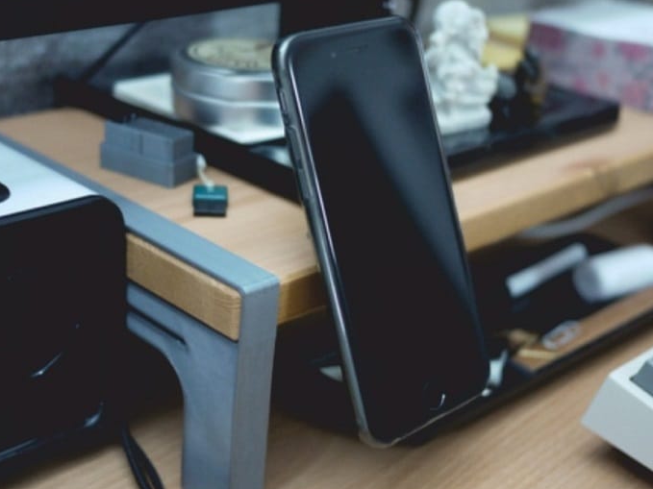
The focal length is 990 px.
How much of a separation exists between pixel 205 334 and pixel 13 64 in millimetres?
316

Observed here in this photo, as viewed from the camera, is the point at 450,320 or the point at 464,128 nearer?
the point at 450,320

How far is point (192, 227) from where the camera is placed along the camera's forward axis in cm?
48

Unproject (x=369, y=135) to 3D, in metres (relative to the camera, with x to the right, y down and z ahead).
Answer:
(0.02, -0.05, 0.46)

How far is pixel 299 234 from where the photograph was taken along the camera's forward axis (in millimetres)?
484

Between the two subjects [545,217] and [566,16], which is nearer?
[545,217]

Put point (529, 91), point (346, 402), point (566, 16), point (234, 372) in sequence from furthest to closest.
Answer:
point (566, 16) > point (529, 91) > point (346, 402) > point (234, 372)

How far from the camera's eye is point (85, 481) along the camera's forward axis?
48 cm

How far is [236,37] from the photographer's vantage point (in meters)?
0.72

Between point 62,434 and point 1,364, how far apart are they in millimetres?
58

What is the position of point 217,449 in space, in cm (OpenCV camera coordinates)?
(-5, 9, 45)

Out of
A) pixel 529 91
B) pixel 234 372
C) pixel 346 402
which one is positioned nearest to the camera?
pixel 234 372

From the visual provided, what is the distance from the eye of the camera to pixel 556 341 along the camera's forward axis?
624mm

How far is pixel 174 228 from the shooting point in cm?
47

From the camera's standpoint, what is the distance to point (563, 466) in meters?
0.52

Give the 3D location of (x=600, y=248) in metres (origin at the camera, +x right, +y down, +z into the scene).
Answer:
(0.21, 0.00, 0.75)

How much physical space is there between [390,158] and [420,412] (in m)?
0.12

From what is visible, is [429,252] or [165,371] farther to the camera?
[165,371]

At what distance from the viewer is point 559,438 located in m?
0.54

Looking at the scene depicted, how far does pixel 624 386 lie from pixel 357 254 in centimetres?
17

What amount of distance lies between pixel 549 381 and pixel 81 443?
0.92 feet

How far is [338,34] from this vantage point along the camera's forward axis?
1.51 feet

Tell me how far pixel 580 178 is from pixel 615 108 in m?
0.11
